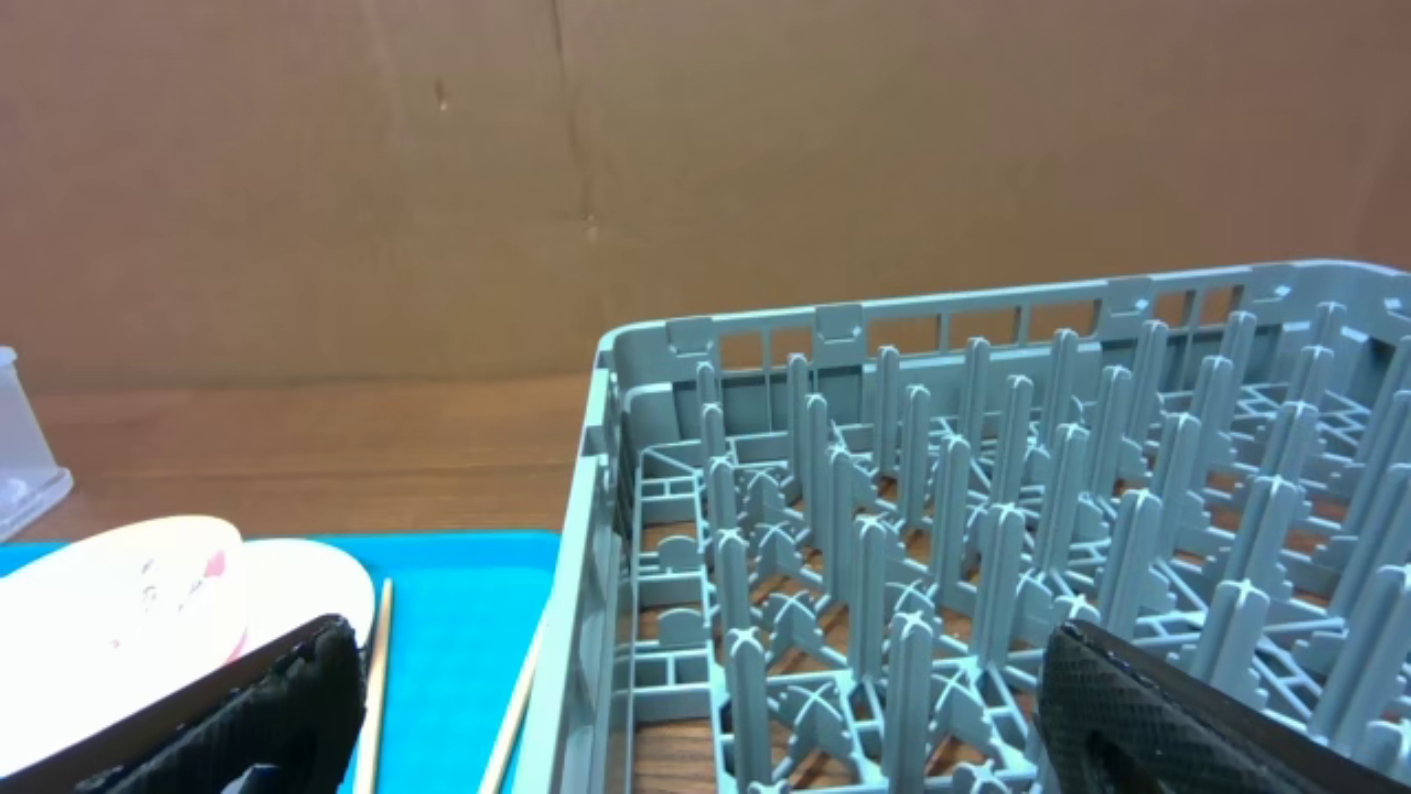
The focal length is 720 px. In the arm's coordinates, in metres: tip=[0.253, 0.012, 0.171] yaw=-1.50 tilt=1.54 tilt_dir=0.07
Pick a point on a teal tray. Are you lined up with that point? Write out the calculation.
Teal tray: pixel (472, 576)
Going straight down, the gripper lands: below the image
Error right in the image ≈ -0.141 m
Error up in the image ≈ 0.241 m
Image right, in the arm's axes = (cos(yaw), sin(yaw)) = (cos(-1.50), sin(-1.50)) = (0.071, -0.997)
Image up, in the arm's axes = (-sin(yaw), cos(yaw)) = (0.997, 0.071)
Move = error right * image right + error up * image up = -0.141 * (0.071, -0.997) + 0.241 * (0.997, 0.071) = (0.230, 0.158) m
Goal = tip + move = (0.253, 0.012) + (0.230, 0.158) = (0.483, 0.170) m
Length of the move = sqrt(0.230^2 + 0.158^2) = 0.279 m
Lined up (within 0.02 m)? 0.279 >= 0.02, so no
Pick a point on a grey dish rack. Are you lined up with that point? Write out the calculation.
Grey dish rack: pixel (1118, 464)
Going straight down, the gripper lands: below the image
Error right in the image ≈ 0.228 m
Error up in the image ≈ 0.279 m
Image right, in the arm's axes = (cos(yaw), sin(yaw)) = (cos(-1.50), sin(-1.50)) = (0.071, -0.997)
Image up, in the arm's axes = (-sin(yaw), cos(yaw)) = (0.997, 0.071)
Move = error right * image right + error up * image up = 0.228 * (0.071, -0.997) + 0.279 * (0.997, 0.071) = (0.294, -0.208) m
Goal = tip + move = (0.253, 0.012) + (0.294, -0.208) = (0.547, -0.196) m
Length of the move = sqrt(0.294^2 + (-0.208)^2) = 0.360 m
Lined up (within 0.02 m)? 0.360 >= 0.02, so no
